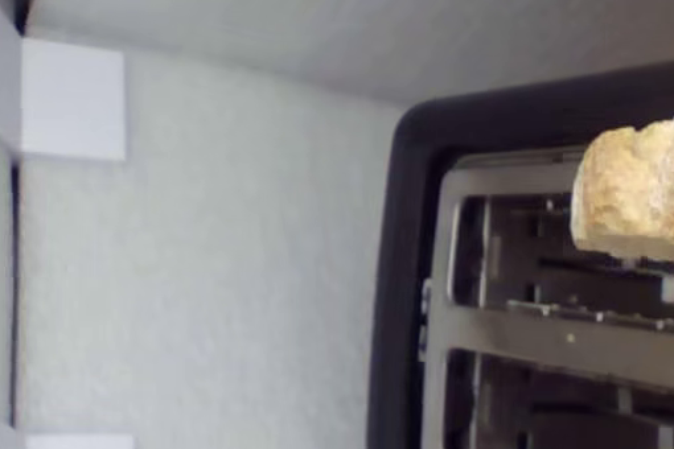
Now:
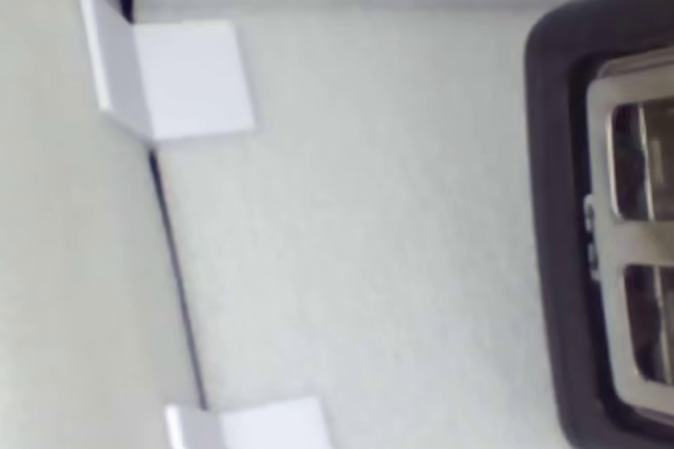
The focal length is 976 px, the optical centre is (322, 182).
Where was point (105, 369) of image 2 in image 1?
out of view
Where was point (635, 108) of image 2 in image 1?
[482, 202]
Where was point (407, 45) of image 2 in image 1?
[288, 115]
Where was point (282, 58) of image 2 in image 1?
[164, 101]
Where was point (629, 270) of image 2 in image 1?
[453, 354]
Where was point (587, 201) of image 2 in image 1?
[426, 284]
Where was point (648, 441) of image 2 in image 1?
out of view
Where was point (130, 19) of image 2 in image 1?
[21, 30]
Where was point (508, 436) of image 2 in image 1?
out of view
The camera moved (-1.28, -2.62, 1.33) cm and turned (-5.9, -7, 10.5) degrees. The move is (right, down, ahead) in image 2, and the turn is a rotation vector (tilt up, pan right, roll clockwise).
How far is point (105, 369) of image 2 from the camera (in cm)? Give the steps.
In image 1: out of view, so can't triangulate
Depth by eye ≈ 42.3 cm
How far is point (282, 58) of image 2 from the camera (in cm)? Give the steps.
In image 1: (164, 101)
Lens distortion: small
Without the rotation = (164, 101) rotated by (5.9, 7, -10.5) degrees = (262, 20)
Disparity in y = 20 - 58 = -38 px
Pixels from centre = 20 - 182 = -162 px
Depth = (focal length × move down - pixels from centre × move ahead) / disparity = (976 × (-2.62) - (-162) × 1.33) / (-38) = (-2557.12 - (-215.46)) / (-38) = -2341.66 / (-38) = 61.6 cm
